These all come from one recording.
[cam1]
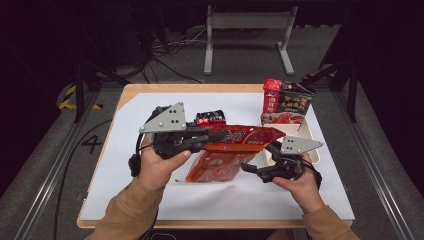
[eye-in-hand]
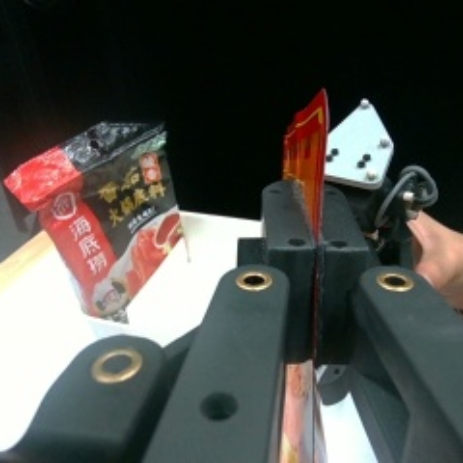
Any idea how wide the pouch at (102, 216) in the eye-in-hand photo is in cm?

13.5 cm

